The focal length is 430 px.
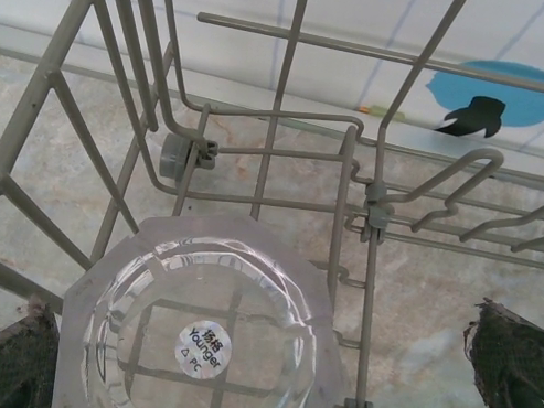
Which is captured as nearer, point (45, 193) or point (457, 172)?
point (45, 193)

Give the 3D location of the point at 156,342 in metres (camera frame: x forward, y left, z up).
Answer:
(0.230, 0.061, -0.073)

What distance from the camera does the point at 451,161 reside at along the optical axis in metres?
0.31

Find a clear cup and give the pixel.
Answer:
[200, 342]

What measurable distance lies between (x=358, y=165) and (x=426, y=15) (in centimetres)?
10.0

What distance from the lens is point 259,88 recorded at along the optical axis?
0.32m

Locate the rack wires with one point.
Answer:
(292, 58)

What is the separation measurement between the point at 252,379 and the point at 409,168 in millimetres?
176

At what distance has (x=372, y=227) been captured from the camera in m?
0.27

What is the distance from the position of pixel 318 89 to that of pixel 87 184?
0.571 feet

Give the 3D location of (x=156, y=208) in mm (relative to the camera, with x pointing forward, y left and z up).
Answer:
(263, 71, -3)

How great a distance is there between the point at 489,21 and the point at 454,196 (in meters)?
0.11

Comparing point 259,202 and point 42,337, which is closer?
point 42,337

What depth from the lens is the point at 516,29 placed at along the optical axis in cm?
24.5

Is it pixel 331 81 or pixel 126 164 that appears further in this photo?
pixel 331 81

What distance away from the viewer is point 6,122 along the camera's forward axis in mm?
276

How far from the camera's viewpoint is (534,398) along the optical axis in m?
0.09

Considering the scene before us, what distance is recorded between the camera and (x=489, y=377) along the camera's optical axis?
0.305 ft

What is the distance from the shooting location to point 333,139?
0.30m
